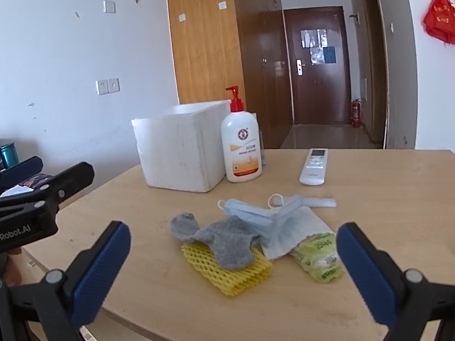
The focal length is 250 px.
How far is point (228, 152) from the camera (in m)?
0.50
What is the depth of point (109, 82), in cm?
132.0
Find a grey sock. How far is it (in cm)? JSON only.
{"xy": [228, 237], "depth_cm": 28.5}
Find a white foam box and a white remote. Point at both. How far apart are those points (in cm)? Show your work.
White foam box: at (179, 142), depth: about 47.2 cm
White remote: at (314, 169), depth: about 48.6 cm
Offset across the image: about 27.4 cm
Depth offset = 48.6 - 47.2 = 1.4 cm
Distance = sqrt(offset across the image^2 + depth offset^2) = sqrt(27.4^2 + 1.4^2) = 27.4 cm
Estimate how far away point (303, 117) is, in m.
4.17
